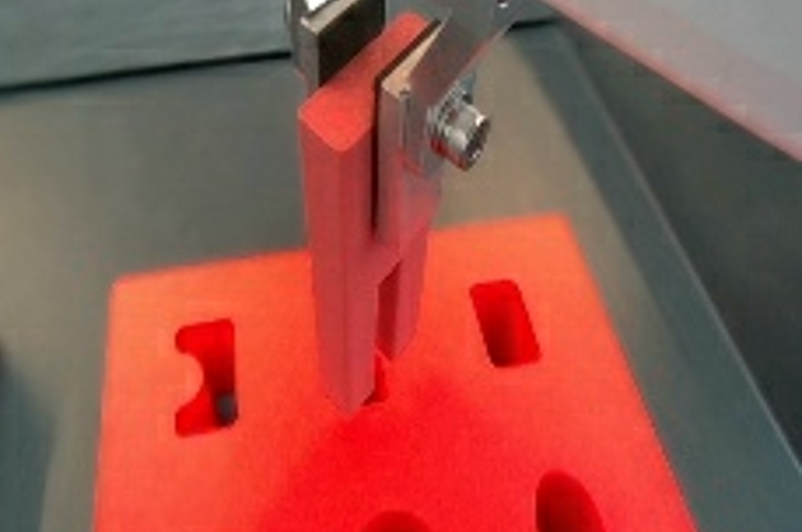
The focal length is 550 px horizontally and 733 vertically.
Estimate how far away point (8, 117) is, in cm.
38.7
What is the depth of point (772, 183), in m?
0.291
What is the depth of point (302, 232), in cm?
34.3
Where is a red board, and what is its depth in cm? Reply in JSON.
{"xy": [509, 502], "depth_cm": 21.5}
